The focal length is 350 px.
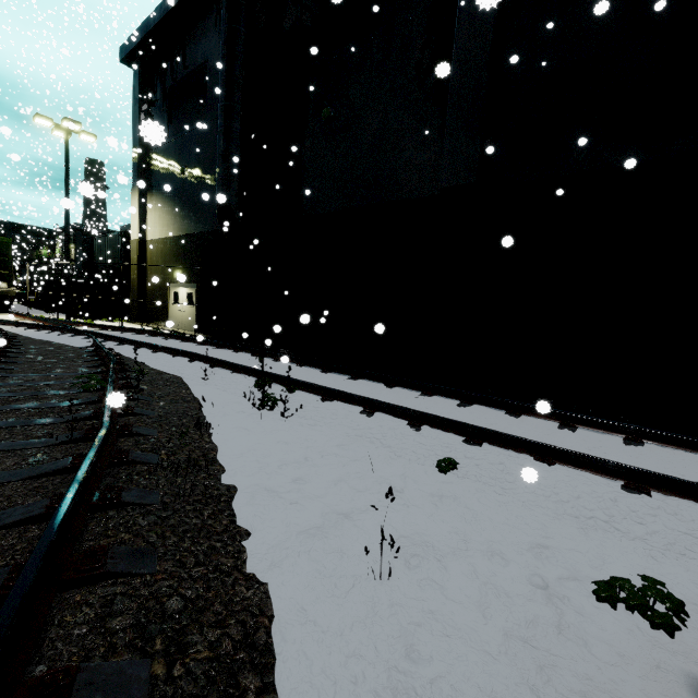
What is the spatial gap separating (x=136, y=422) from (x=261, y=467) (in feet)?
6.25

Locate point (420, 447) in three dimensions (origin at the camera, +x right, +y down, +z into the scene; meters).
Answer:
(0.92, 1.27, 4.49)

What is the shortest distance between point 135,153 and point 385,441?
23.9 metres

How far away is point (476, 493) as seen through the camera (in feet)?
11.5

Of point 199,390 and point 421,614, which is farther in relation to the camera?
point 199,390

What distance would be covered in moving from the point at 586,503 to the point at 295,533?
2.82 meters

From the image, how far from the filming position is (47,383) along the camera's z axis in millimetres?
5965

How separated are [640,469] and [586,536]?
4.34 ft

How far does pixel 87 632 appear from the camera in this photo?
1.66 metres

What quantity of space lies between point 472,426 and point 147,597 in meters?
3.99

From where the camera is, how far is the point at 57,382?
6.09m

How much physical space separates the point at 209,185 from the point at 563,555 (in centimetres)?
1856

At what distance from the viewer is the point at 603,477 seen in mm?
3826

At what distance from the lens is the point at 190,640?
67.3 inches

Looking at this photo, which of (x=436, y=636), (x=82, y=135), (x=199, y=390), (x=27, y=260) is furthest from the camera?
(x=27, y=260)

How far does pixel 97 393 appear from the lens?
18.4ft

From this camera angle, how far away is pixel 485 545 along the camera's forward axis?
2.70 metres

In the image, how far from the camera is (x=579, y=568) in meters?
2.52

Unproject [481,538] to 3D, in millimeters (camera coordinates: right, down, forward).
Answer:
(1066, 1523, 2809)

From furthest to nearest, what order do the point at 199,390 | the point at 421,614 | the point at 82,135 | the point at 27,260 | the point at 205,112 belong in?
the point at 27,260 > the point at 82,135 > the point at 205,112 > the point at 199,390 > the point at 421,614

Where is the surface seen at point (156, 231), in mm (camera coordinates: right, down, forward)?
(-11109, -6766, 20141)

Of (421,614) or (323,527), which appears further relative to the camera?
(323,527)

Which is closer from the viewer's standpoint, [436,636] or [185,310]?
[436,636]
